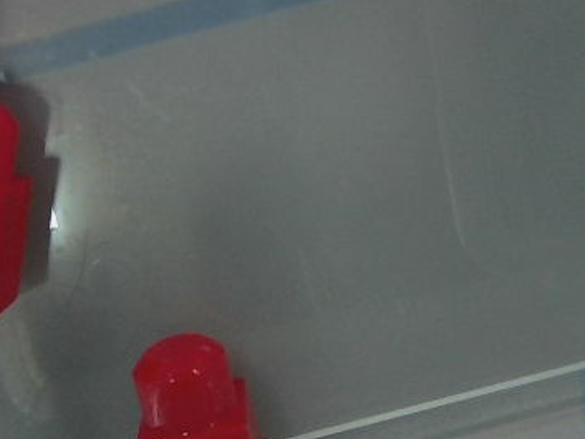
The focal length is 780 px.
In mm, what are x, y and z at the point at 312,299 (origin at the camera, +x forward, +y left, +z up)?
(245, -6, -25)

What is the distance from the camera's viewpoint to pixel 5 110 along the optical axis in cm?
20.8

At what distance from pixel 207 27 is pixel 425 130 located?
0.071 m

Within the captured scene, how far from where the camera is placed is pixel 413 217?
24.1 cm

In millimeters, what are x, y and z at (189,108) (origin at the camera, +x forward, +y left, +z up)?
(229, 31, 33)

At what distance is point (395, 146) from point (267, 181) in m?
0.040

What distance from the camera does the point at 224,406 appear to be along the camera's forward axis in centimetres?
22.3

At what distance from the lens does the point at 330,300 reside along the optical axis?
24.5 cm

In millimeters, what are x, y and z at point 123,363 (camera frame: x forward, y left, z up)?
(246, 54, -46)

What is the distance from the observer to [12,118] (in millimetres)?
209

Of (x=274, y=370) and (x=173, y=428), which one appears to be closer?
(x=173, y=428)

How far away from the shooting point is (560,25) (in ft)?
0.751

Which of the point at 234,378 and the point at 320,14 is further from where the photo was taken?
the point at 234,378

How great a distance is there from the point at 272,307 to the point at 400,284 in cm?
4.1

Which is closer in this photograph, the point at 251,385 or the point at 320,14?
the point at 320,14

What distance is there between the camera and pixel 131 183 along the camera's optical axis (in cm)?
23.3

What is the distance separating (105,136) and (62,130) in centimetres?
1.3

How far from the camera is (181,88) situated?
0.228 meters

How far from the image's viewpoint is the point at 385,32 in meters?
0.227

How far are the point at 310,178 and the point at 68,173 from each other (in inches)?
2.87

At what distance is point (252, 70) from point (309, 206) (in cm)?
4.5
